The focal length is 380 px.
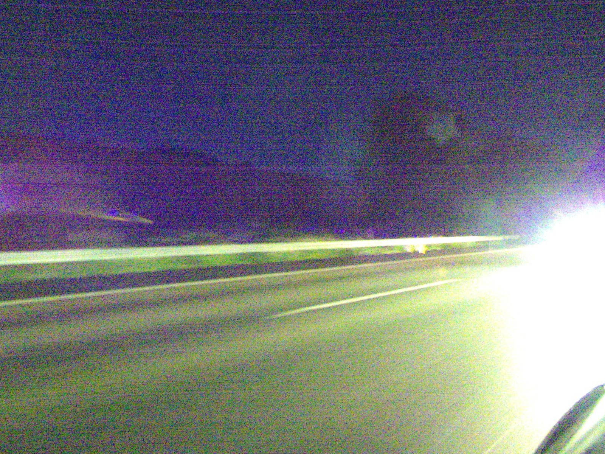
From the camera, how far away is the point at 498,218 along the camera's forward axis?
49625 mm

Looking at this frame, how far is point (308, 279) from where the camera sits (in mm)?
10531

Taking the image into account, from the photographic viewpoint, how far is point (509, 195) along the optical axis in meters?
45.7

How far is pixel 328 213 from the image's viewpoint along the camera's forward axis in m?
26.1

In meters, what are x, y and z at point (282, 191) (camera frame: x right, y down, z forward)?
(-1.25, -2.11, 23.16)

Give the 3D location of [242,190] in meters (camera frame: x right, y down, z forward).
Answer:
(-3.42, -2.00, 21.12)

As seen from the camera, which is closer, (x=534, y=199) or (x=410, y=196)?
(x=410, y=196)

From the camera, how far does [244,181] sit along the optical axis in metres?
21.2

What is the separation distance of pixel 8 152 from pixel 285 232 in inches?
533

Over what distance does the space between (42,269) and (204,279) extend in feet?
15.3

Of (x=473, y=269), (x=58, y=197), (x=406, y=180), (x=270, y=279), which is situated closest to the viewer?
(x=270, y=279)

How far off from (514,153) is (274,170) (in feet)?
114

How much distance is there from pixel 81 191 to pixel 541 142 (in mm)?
55028

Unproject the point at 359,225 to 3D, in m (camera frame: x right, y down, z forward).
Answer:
(4.09, -0.10, 27.36)

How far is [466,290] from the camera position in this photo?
8.88 meters

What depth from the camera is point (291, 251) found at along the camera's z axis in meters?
16.7

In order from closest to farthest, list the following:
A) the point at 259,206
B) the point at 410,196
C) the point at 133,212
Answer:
the point at 133,212 < the point at 259,206 < the point at 410,196

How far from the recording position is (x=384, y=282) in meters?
9.84

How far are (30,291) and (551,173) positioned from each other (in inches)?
2331

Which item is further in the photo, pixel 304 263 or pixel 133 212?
pixel 133 212

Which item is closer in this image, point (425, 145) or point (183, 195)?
point (183, 195)

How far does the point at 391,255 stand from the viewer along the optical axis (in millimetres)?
18224

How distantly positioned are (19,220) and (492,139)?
45.3 meters
